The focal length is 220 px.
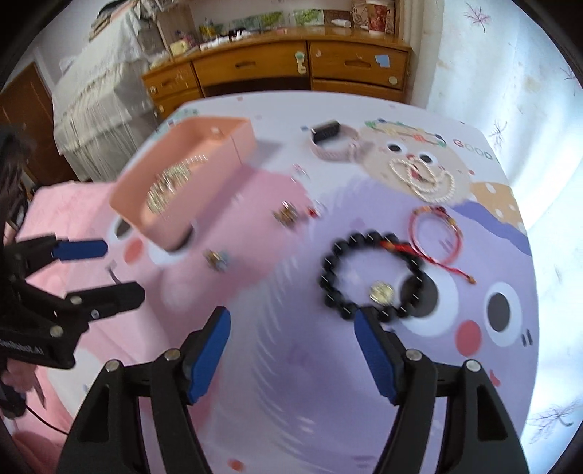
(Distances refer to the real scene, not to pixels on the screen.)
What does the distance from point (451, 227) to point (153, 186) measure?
0.37m

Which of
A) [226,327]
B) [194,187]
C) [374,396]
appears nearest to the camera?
[226,327]

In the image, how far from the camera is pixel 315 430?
0.13 m

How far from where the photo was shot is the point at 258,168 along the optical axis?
0.25 meters

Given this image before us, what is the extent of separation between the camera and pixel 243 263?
0.20 metres

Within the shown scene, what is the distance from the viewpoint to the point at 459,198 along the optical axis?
0.671 feet

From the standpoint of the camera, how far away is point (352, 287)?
0.18 metres

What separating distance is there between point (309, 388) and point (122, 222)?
31.2cm

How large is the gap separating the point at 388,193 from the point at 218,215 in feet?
0.60

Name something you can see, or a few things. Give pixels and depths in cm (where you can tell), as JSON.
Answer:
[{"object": "peach tray", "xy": [233, 139], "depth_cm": 22.2}, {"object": "pink watch", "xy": [333, 144], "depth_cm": 25.9}, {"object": "black bead bracelet", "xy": [372, 277]}, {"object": "hairpin", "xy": [216, 260], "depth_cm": 19.1}, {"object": "pearl necklace", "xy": [423, 179]}, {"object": "red cord bracelet", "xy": [434, 233]}]

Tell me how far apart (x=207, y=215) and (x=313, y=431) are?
0.23m

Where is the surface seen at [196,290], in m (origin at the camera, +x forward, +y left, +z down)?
(0.190, 0.088, 0.036)

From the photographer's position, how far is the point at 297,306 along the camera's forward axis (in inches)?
6.86

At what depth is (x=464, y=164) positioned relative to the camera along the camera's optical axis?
0.23 metres

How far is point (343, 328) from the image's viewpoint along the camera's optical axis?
16.2 cm

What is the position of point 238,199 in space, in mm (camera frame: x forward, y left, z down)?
(232, 59, -55)

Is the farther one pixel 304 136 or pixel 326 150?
pixel 304 136

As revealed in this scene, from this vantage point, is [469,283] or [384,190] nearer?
[469,283]
